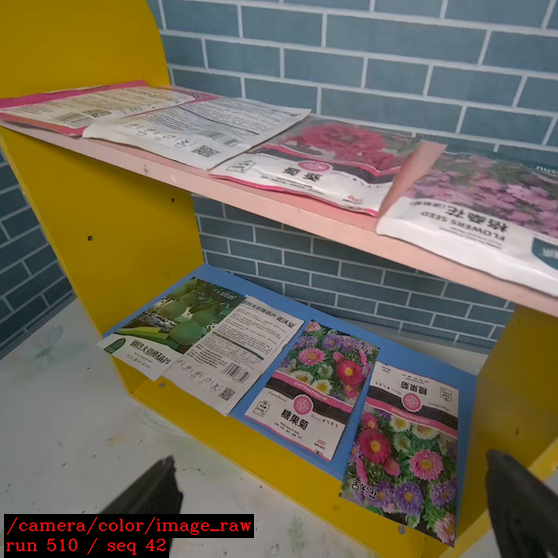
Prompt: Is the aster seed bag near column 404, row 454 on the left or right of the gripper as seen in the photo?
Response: Right

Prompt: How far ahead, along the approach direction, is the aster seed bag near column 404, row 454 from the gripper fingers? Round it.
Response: About 0.18 meters

